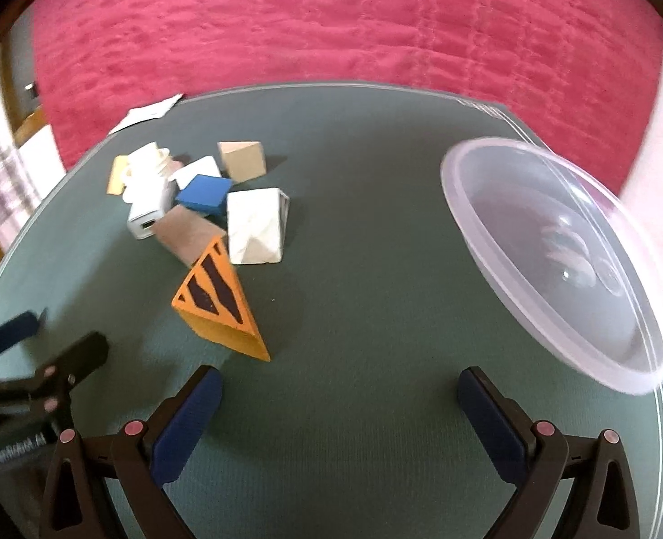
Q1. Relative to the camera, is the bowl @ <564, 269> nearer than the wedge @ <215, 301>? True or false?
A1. False.

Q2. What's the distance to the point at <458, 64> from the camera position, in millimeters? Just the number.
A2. 370

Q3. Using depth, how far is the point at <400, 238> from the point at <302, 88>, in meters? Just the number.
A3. 0.371

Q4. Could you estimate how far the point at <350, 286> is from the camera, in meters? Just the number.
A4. 0.141

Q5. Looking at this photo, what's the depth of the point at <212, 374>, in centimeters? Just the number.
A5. 10.0

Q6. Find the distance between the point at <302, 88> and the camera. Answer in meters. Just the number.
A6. 0.389

